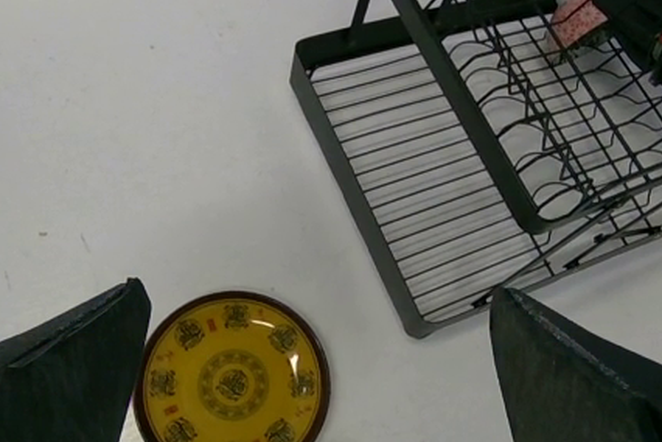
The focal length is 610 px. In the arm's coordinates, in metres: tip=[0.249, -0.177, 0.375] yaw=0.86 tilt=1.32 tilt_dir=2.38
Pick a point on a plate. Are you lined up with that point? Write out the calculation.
Plate: at (230, 388)
Going straight down, the gripper lands at: (238, 439)
Gap right in the picture ≈ -0.009 m
Gap up in the picture ≈ 0.038 m
Picture right, in the arm's axes = (cos(yaw), sin(yaw)) = (cos(0.86), sin(0.86)) = (0.652, 0.758)
Picture up, in the arm's axes = (-sin(yaw), cos(yaw)) = (-0.758, 0.652)
Move = gap right × picture right + gap up × picture up = -0.009 × (0.652, 0.758) + 0.038 × (-0.758, 0.652) = (-0.035, 0.018) m
New position = tip + move = (0.249, -0.177) + (-0.035, 0.018) = (0.214, -0.159) m
Distance to move = √((-0.035)² + 0.018²) = 0.039 m
Lined up (within 0.02 m)? 0.039 ≥ 0.02, so no
